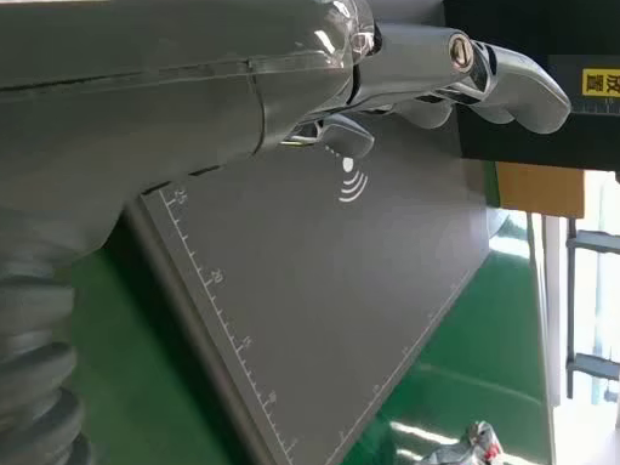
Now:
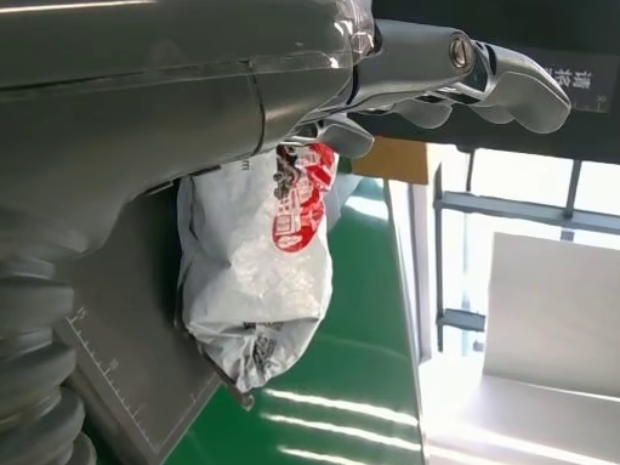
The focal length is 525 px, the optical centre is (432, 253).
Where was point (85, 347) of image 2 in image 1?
[248, 377]
